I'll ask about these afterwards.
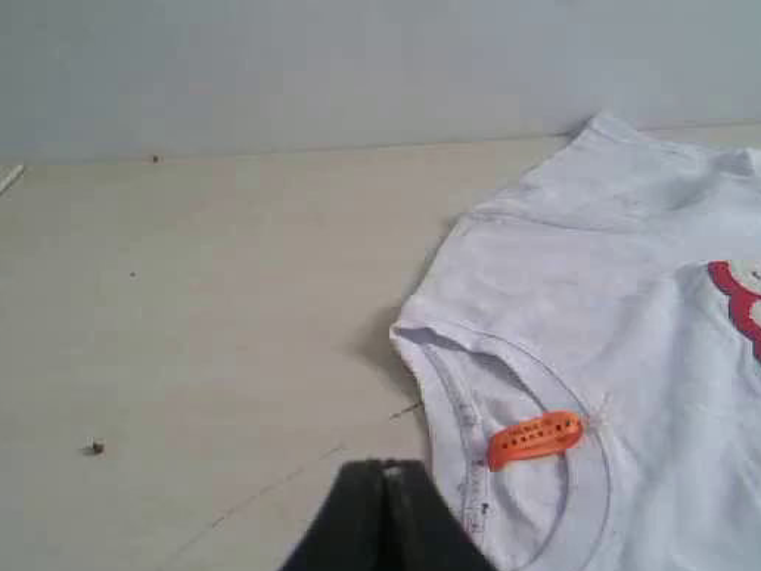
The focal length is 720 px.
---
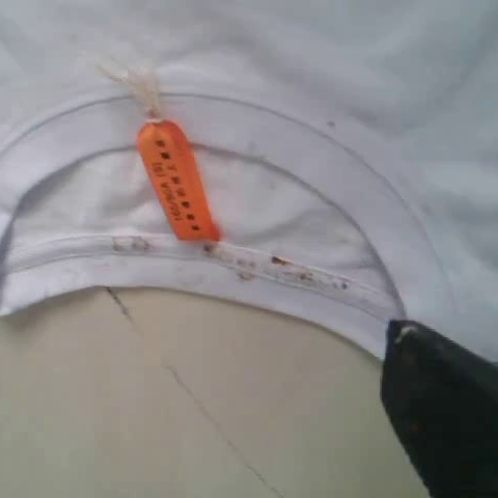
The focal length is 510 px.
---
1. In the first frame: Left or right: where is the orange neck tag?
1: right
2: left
1
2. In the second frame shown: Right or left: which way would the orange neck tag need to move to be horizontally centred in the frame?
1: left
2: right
2
